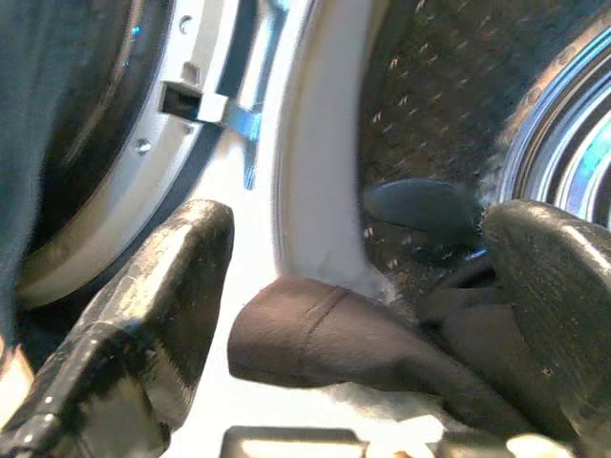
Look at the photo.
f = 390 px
- When you look at this photo, can you tell me which of the two, pixel (513, 308) or pixel (282, 356), is positioned farther away from the camera that took it?
- pixel (282, 356)
- How far off is pixel (109, 117) from whoever took this picture?
- 23.4 cm
- What's the distance to pixel (437, 15) from the camera position?
- 38.9 cm
- Taking pixel (342, 330) as the closer one, how much farther is pixel (587, 207)?
- 44.1 cm
- Estimate the distance between the camera and pixel (519, 217).
- 8.6 cm
